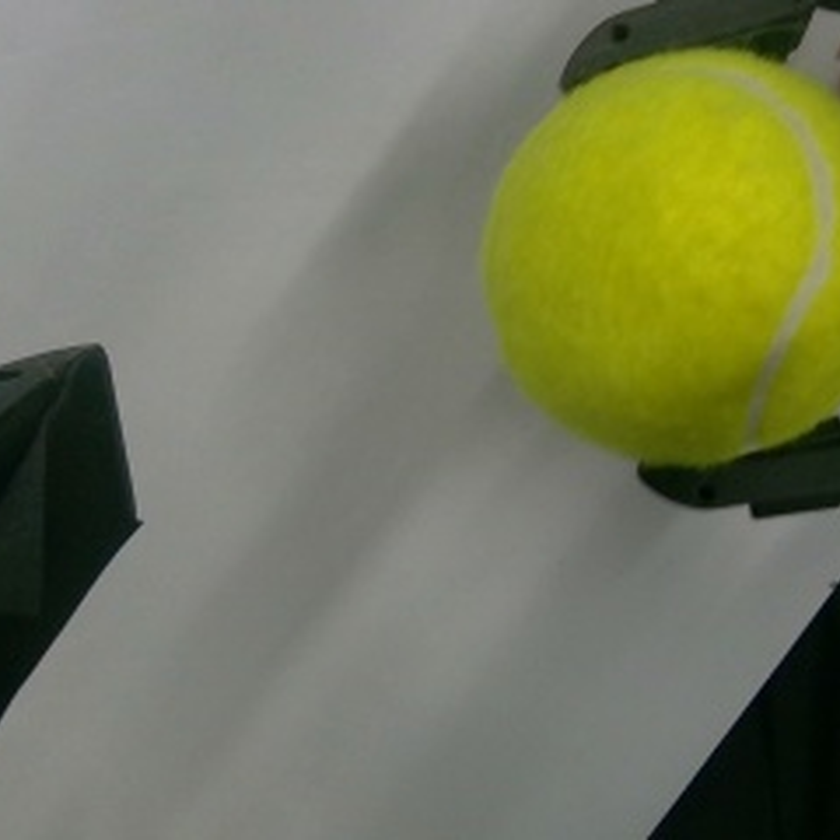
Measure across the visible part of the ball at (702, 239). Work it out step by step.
Physical size ≈ 5.9 cm
Opposite edges: (601, 442), (787, 70)
Apparent size = √((787 - 601)² + (442 - 70)²) = 416 px
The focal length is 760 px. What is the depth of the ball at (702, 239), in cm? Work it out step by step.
Depth = focal length · physical size / apparent size = 760 · 5.9 / 416 = 10.8 cm
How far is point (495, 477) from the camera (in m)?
0.200
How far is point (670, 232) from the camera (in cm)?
10.0
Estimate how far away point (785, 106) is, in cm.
10.2
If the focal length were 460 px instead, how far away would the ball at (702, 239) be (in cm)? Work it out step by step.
Depth = focal length · physical size / apparent size = 460 · 5.9 / 416 = 6.5 cm
